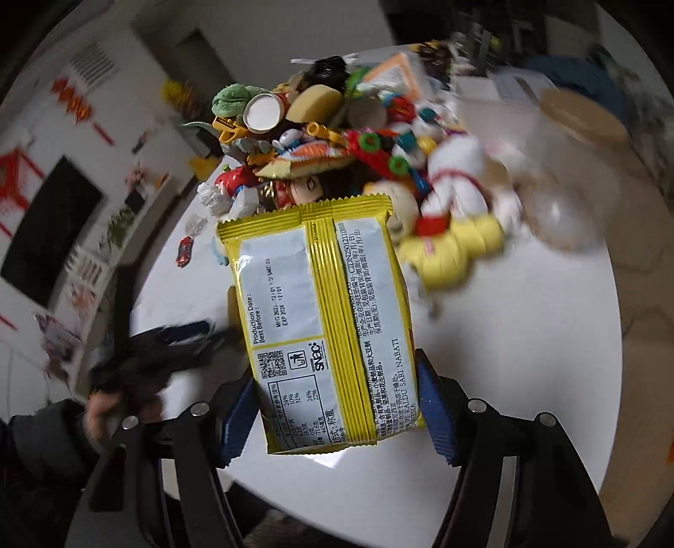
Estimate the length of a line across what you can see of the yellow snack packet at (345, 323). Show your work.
Physical span ~ 6.8 cm
Edges: (245, 342), (409, 312)
Span in pixels = sqrt((409 - 245)**2 + (342 - 312)**2) = 167 px
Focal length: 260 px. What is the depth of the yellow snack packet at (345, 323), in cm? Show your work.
Distance = focal length * physical span / span in pixels = 260 * 6.8 / 167 = 10.6 cm
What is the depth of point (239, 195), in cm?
26.1
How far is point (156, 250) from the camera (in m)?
2.106
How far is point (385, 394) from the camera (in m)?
0.097
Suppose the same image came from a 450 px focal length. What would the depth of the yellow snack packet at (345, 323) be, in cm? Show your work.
Distance = focal length * physical span / span in pixels = 450 * 6.8 / 167 = 18.3 cm
